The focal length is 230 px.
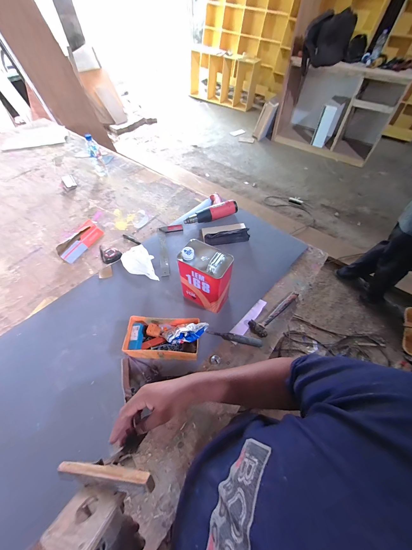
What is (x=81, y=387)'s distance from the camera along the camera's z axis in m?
0.731

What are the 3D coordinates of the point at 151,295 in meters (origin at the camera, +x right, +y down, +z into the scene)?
(-0.223, 0.084, 0.923)

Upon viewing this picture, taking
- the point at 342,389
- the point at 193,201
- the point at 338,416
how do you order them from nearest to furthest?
1. the point at 338,416
2. the point at 342,389
3. the point at 193,201

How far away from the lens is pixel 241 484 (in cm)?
27.8

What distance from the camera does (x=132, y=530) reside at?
36.1cm

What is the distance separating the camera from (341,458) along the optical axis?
0.208 metres

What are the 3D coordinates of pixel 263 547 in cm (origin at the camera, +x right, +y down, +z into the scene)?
(5.3, 25.3, 20.9)

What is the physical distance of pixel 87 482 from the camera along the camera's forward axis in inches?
14.34

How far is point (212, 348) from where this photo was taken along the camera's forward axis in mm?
788

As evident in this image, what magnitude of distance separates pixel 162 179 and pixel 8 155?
1.201 meters

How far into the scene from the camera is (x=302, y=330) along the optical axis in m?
1.739

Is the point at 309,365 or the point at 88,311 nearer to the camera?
the point at 309,365

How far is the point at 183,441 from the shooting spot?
2.115 ft

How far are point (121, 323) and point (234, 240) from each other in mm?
620

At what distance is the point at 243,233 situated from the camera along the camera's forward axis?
3.566 feet

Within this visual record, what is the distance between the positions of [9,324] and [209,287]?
0.787 meters

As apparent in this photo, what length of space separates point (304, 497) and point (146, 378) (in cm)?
59.7

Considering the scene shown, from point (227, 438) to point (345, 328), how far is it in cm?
172.2

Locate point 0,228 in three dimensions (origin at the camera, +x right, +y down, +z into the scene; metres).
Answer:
(-1.066, -0.239, 1.168)

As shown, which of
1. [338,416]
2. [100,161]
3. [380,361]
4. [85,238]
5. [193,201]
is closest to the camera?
[338,416]

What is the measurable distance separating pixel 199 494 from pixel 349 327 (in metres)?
1.826

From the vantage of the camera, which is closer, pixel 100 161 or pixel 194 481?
pixel 194 481

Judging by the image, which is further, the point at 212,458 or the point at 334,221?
the point at 334,221
